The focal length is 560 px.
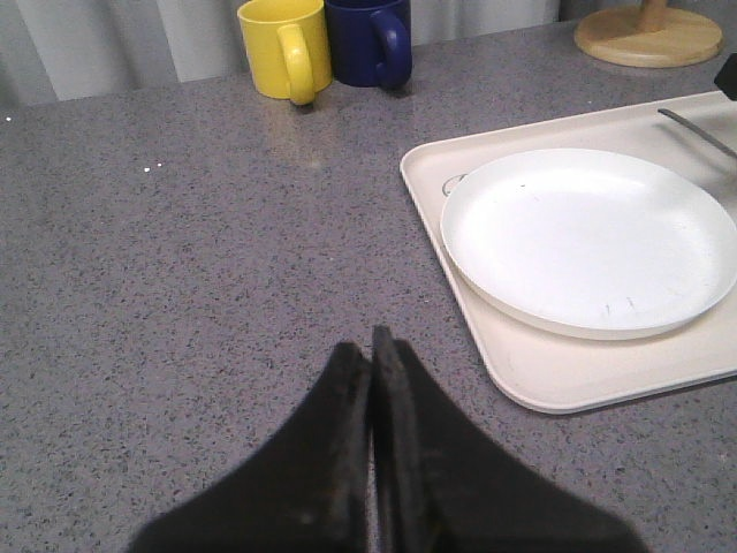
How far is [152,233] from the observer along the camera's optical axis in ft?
1.453

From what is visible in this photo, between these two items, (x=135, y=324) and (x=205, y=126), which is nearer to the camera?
(x=135, y=324)

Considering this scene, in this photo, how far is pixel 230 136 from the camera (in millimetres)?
550

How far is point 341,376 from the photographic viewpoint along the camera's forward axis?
0.334ft

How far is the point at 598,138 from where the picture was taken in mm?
491

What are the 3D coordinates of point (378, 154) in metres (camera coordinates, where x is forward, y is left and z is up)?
(0.503, -0.008, 0.086)

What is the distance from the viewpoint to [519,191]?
0.438 meters

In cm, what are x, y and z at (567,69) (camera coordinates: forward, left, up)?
(59.8, -20.8, 19.1)

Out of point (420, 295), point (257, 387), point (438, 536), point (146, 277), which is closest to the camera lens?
point (438, 536)

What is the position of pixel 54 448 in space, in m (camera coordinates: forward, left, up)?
(0.306, 0.169, -0.106)

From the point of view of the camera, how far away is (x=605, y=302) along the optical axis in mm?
346

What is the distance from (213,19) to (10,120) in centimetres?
24.5

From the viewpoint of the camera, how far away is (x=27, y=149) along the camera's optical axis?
22.21 inches

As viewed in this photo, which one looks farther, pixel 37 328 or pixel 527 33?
pixel 527 33

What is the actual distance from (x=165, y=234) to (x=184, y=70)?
0.291 m

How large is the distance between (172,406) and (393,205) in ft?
0.716

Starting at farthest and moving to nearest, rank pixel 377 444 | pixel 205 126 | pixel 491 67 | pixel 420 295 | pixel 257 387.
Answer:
1. pixel 491 67
2. pixel 205 126
3. pixel 420 295
4. pixel 257 387
5. pixel 377 444

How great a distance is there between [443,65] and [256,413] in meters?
0.461

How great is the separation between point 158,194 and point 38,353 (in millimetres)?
171

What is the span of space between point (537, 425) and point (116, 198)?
15.02 inches

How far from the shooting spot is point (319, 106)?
1.910ft

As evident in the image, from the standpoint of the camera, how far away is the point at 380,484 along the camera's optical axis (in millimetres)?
100

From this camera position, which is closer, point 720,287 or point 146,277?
point 720,287
